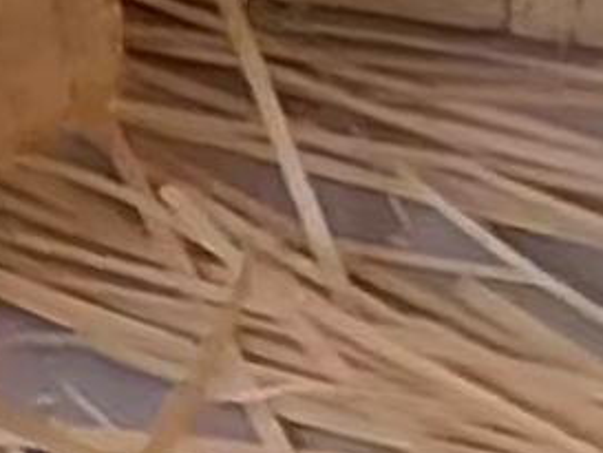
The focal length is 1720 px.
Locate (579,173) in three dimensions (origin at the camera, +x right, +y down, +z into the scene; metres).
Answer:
(0.186, -0.036, 1.177)

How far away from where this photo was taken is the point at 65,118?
1.21m

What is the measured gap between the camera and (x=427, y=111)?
1.23 metres

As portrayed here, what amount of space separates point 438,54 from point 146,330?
0.33 metres

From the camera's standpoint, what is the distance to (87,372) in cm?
106.3

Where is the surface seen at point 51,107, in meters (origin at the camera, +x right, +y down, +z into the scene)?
(-0.177, -0.085, 1.210)

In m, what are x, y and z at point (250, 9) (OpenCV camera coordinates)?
(-0.039, -0.166, 1.313)

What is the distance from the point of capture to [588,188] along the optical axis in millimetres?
1163

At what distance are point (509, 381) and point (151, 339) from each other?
0.22 meters

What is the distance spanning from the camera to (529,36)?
124.4 centimetres

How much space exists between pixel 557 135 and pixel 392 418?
277mm

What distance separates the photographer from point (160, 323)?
1.09 meters

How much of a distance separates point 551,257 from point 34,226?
1.114ft

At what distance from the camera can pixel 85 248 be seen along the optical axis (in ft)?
3.67

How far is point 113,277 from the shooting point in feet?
3.63

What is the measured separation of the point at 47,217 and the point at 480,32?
1.127 feet

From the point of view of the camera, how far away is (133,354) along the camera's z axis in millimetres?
1075

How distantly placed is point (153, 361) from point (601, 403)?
0.27 metres
